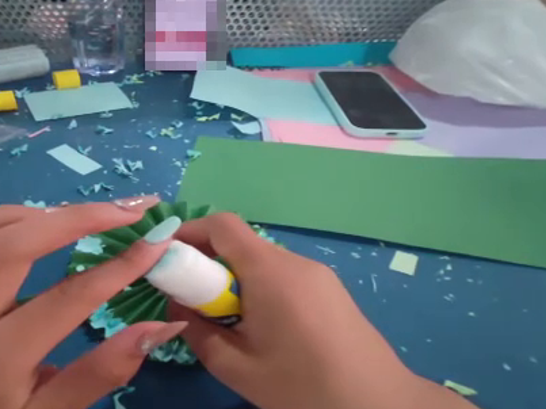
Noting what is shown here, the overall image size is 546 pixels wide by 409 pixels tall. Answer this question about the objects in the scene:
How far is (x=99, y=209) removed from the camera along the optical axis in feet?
0.404

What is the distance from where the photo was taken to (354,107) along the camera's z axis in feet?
1.560

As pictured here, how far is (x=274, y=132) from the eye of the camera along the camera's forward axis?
0.424 m

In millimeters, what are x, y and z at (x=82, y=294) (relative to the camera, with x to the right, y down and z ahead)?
(-58, 38, 123)

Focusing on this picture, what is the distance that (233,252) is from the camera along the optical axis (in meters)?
0.169

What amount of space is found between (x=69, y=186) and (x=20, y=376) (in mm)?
234

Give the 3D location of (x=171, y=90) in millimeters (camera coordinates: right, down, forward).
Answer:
(-112, -170, 462)

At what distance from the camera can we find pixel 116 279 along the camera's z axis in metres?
0.131

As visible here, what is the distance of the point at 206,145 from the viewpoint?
39.0 cm

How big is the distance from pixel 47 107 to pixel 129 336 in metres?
0.371

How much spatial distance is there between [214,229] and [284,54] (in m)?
0.476

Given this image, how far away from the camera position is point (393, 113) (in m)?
0.475

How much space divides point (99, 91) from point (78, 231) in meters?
0.386

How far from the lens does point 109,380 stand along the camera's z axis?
5.00 inches

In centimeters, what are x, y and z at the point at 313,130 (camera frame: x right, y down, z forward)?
(3.5, -9.4, 43.6)

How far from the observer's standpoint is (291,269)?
0.169 m

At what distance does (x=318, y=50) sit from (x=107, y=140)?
1.146ft

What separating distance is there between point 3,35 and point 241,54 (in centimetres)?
31.1
